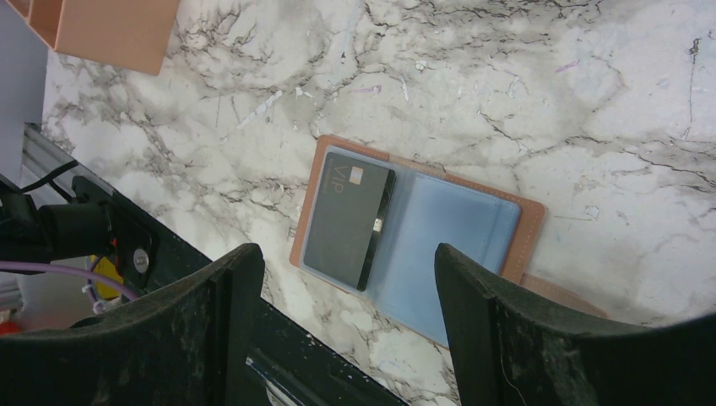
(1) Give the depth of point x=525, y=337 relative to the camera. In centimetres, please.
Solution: Its depth is about 6.8 cm.
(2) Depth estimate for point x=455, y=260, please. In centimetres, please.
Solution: 11.9 cm or so.
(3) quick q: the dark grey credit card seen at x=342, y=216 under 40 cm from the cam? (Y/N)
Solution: Y.
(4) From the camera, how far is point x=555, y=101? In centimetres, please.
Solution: Roughly 19.4 cm.
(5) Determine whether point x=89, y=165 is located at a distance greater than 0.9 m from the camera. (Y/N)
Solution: N.
